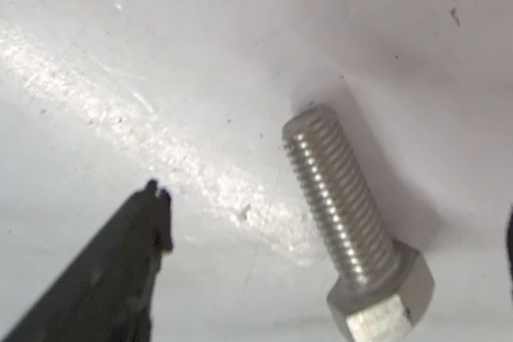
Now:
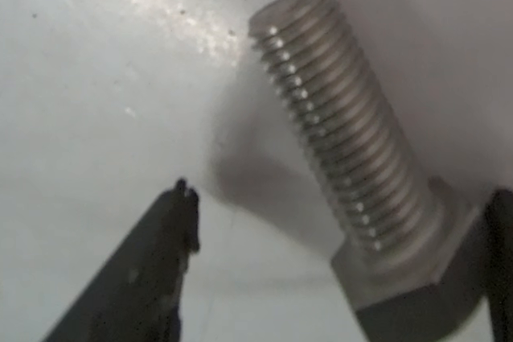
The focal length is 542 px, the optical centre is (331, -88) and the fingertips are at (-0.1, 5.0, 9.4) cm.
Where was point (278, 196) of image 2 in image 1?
[285, 257]
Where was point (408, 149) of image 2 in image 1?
[379, 216]
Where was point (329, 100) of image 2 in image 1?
[334, 182]
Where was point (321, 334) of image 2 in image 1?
out of view
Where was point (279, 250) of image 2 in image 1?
[281, 297]
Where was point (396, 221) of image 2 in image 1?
[373, 262]
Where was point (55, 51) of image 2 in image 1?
[132, 146]
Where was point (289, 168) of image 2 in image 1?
[294, 235]
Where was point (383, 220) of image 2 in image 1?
[365, 260]
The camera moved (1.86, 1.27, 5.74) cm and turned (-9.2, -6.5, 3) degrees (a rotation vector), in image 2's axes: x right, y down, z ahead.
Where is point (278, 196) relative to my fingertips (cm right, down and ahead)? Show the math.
Match in image 1: (285, 257)
Lens distortion: small
With the camera's turn undone = (285, 257) rotated by (9.2, 6.5, -3) degrees = (362, 145)
Shift in x = 362 - 278 = 84 px
Pixels from centre = 362 - 331 = 31 px
Depth = (focal length × move right - pixels from centre × move ahead) / shift = (542 × 1.86 - 31 × 5.74) / 84 = (1008.12 - 177.94) / 84 = 830.18 / 84 = 9.9 cm
Right of the camera ≈ -1.0 cm
Down from the camera ≈ 4.9 cm
Offset = (right, down, depth) - fingertips = (-1.0, 4.9, 9.9) - (-0.1, 5.0, 9.4) = (-0.9, -0.1, 0.5) cm
Between the fingers? maybe
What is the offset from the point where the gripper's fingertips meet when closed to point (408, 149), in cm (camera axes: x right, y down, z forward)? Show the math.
Match in image 1: (379, 216)
Lens distortion: small
With the camera's turn undone = (379, 216) rotated by (9.2, 6.5, -3) degrees = (449, 110)
Shift in x = 449 - 408 = 41 px
Pixels from centre = 449 - 331 = 118 px
Depth = (focal length × move right - pixels from centre × move ahead) / shift = (542 × 1.86 - 118 × 5.74) / 41 = (1008.12 - 677.32) / 41 = 330.8 / 41 = 8.1 cm
Right of the camera ≈ 1.2 cm
Down from the camera ≈ 3.3 cm
Offset = (right, down, depth) - fingertips = (1.2, 3.3, 8.1) - (-0.1, 5.0, 9.4) = (1.3, -1.7, -1.3) cm
Between the fingers? no
